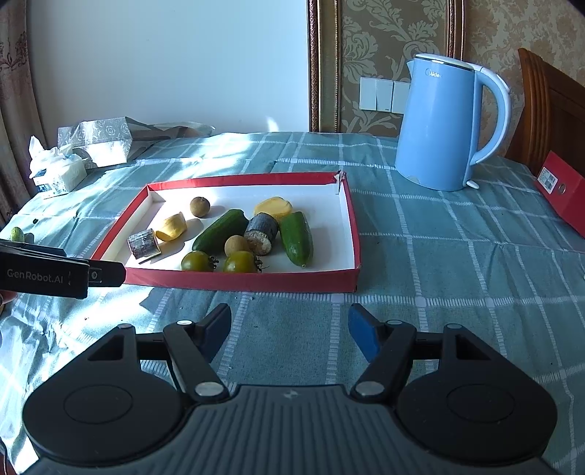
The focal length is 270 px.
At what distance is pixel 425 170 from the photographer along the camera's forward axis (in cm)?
41.8

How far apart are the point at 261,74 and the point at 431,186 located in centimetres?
54.3

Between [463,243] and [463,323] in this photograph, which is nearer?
[463,323]

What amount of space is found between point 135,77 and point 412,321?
0.994 meters

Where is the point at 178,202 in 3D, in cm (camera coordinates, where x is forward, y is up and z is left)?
(40.4, 6.4, 17.4)

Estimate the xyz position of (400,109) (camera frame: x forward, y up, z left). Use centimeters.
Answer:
(61.9, 35.1, -29.4)

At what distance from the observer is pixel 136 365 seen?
0.199 feet

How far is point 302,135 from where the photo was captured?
63.3cm

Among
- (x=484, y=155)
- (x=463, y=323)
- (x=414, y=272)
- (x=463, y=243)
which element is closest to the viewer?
(x=463, y=323)

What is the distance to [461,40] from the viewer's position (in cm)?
45.6

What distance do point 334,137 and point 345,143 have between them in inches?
1.89

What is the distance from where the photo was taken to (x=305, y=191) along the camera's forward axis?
39.6 centimetres

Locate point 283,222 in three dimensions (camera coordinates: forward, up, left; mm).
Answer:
(310, 23, 6)

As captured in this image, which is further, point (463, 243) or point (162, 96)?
point (162, 96)

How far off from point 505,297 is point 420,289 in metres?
0.116

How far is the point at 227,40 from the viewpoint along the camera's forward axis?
0.594 meters

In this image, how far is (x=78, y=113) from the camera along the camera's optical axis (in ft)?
2.526

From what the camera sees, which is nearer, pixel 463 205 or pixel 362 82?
pixel 463 205

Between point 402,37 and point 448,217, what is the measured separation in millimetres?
497

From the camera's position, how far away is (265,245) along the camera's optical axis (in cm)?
30.2

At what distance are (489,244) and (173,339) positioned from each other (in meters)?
0.386

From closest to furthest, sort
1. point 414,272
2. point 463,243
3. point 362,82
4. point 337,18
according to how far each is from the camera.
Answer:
point 414,272, point 463,243, point 337,18, point 362,82

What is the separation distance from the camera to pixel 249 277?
0.256m
